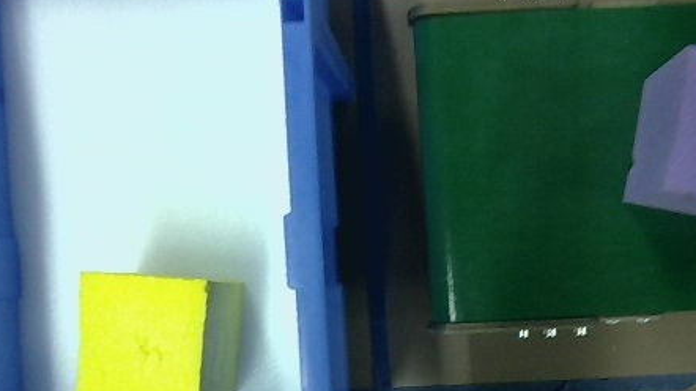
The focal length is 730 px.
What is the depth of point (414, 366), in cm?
42.6
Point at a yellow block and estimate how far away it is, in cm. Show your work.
Position in the image: (159, 335)
Endpoints: (80, 337), (238, 348)
Size in the image = √((238 - 80)² + (348 - 337)²) = 158 px
Real size ≈ 7.6 cm
Distance = focal length × real size / size in the image = 730 × 7.6 / 158 = 35.1 cm
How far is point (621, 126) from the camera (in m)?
0.349
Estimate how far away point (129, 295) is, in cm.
34.1
